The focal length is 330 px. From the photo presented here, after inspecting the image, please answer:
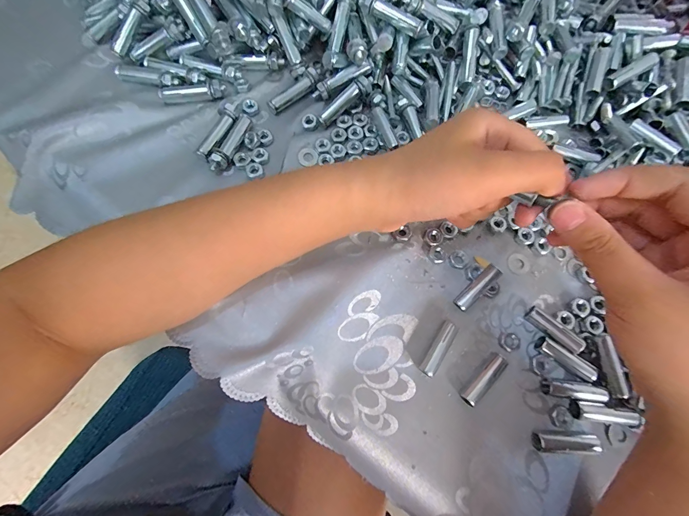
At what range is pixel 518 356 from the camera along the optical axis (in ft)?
0.755

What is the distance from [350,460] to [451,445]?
69 mm

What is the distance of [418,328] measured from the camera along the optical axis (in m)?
0.235

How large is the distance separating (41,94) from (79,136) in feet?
0.194

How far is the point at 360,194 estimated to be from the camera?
0.171m

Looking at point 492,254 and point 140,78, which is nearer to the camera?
point 492,254

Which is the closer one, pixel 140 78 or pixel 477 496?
pixel 477 496

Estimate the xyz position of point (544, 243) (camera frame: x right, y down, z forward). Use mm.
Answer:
(153, -11, 252)

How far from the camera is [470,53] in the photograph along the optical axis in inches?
10.73

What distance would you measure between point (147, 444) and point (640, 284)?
0.460m

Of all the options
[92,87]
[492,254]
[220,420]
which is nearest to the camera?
[492,254]

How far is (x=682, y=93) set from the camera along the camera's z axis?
26.3 centimetres

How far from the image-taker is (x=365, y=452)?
8.40 inches

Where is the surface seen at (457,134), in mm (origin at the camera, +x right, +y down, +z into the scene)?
(58, -63, 169)

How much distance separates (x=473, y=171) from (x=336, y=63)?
179mm

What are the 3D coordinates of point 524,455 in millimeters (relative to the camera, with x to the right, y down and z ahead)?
(116, 128, 212)

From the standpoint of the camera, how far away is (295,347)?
8.66 inches

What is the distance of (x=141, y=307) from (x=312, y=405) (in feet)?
0.405

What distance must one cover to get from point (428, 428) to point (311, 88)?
11.04 inches

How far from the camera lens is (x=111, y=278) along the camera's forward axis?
0.185 meters

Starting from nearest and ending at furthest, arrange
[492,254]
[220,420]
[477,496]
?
[477,496] → [492,254] → [220,420]

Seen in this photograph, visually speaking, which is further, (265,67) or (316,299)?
(265,67)

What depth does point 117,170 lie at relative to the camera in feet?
0.858
